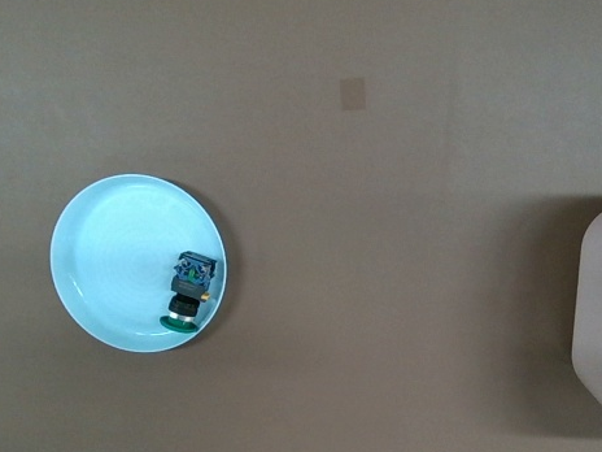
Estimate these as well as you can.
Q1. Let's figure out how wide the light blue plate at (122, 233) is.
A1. Roughly 18.3 cm.

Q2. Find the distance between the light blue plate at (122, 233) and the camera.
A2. Approximately 52.4 cm.

